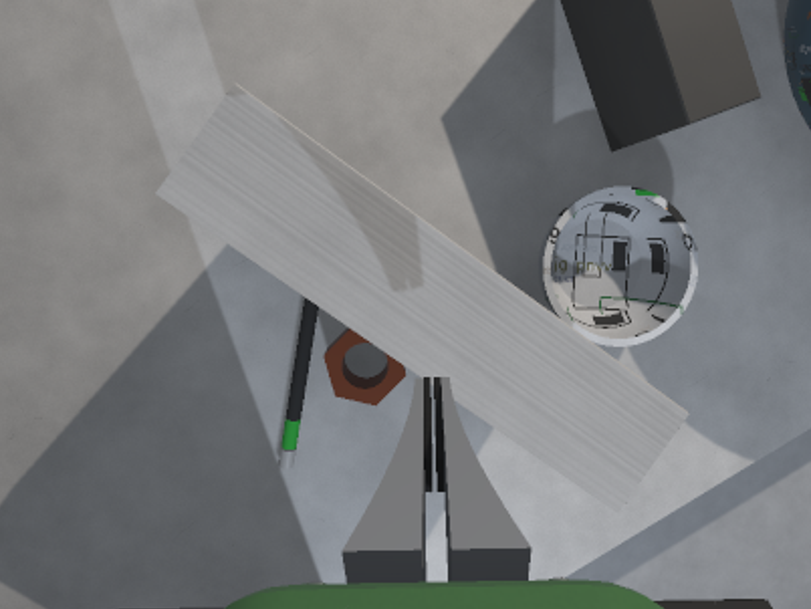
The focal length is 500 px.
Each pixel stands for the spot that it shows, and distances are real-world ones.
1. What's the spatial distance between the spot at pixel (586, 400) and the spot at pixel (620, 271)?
About 14.8 cm
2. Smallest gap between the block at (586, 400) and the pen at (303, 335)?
About 0.5 cm
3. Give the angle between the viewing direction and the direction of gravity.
About 9 deg
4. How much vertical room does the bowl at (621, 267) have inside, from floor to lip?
About 2.8 cm
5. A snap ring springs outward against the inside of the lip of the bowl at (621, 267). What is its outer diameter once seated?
About 7.4 cm
